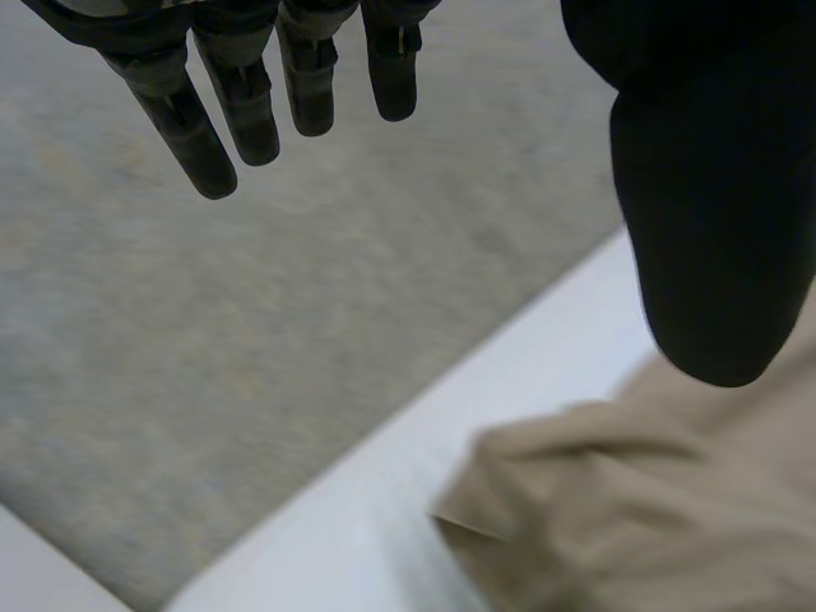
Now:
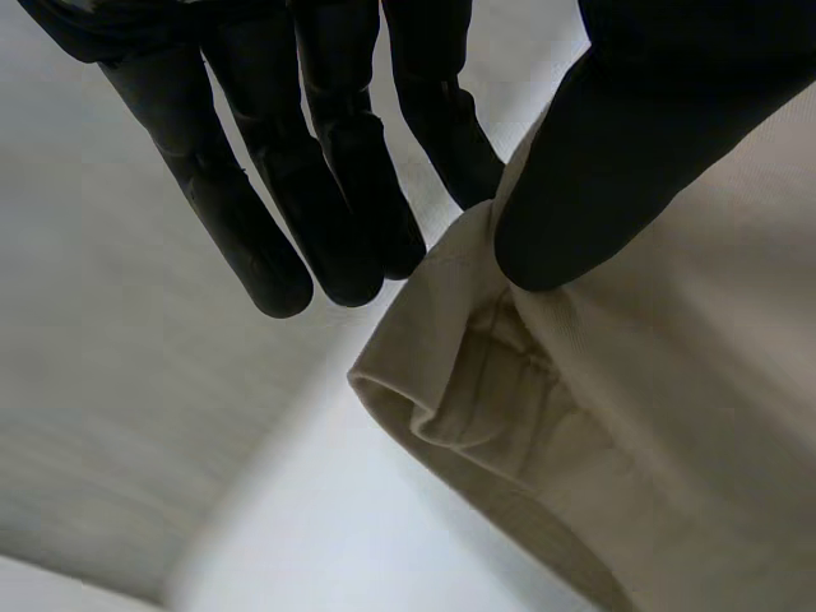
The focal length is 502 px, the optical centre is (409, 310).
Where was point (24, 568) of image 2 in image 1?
[28, 536]
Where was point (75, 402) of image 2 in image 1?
[122, 390]
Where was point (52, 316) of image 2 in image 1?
[128, 305]
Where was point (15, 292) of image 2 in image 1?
[104, 275]
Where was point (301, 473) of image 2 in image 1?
[310, 524]
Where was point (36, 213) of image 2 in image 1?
[144, 208]
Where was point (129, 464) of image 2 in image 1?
[151, 463]
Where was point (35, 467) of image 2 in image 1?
[68, 441]
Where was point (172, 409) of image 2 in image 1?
[207, 422]
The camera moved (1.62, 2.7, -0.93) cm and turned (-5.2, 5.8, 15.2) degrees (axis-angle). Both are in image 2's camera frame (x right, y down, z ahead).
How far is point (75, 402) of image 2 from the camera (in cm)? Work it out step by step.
In image 1: (122, 390)
Lens distortion: small
Without the rotation = (122, 390) rotated by (5.2, -5.8, -15.2) degrees = (84, 430)
Shift in y = 430 - 402 = 28 px
Pixels from centre = 430 - 310 = 120 px
Depth = (focal length * move down - pixels from centre * move ahead) / shift = (502 * 2.7 - 120 * (-0.93)) / 28 = (1355.4 - (-111.6)) / 28 = 1467 / 28 = 52.4 cm
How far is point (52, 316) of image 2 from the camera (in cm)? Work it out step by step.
In image 1: (128, 305)
Lens distortion: small
Without the rotation = (128, 305) rotated by (5.2, -5.8, -15.2) degrees = (61, 344)
Shift in y = 344 - 316 = 28 px
Pixels from centre = 344 - 310 = 34 px
Depth = (focal length * move down - pixels from centre * move ahead) / shift = (502 * 2.7 - 34 * (-0.93)) / 28 = (1355.4 - (-31.62)) / 28 = 1387.02 / 28 = 49.5 cm
